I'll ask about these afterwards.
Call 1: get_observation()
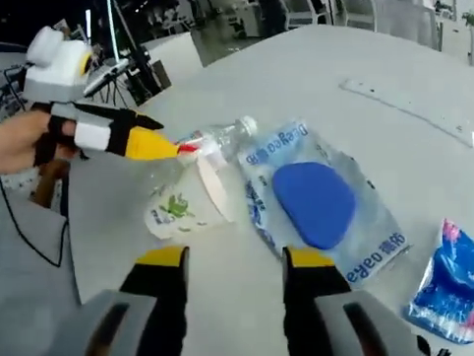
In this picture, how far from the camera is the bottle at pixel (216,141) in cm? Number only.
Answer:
25
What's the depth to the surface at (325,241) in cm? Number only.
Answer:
17
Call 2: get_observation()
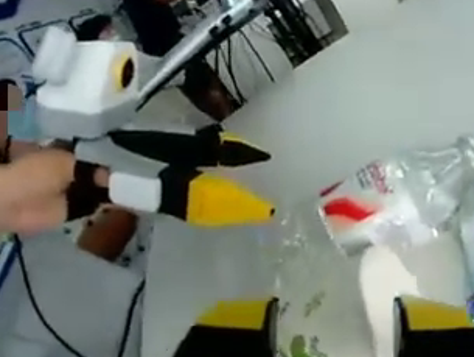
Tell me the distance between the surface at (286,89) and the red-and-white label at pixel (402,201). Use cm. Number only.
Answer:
37
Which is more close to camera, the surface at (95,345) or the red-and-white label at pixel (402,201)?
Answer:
red-and-white label at pixel (402,201)
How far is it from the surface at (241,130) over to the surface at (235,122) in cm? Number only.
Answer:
5
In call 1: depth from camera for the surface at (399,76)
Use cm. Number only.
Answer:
32
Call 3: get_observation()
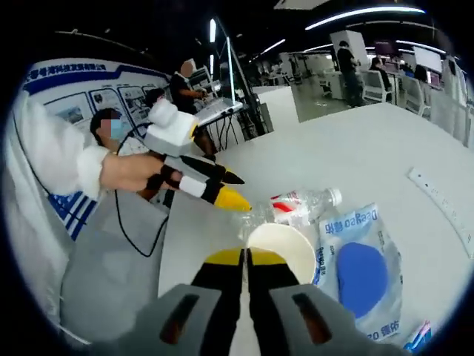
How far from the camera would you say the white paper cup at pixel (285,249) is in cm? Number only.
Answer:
13
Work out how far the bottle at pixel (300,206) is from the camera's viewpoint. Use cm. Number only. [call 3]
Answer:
21
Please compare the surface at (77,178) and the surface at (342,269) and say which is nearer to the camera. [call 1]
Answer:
surface at (342,269)
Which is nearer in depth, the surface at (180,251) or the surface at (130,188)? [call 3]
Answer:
surface at (130,188)
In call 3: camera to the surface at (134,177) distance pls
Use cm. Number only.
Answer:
19
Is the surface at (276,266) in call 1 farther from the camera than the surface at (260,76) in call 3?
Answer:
No.
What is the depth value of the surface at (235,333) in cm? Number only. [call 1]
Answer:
15
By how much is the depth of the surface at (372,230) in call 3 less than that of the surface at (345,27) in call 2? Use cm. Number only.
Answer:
152
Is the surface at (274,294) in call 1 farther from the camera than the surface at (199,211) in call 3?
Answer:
No.
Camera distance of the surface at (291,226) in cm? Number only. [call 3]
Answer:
21
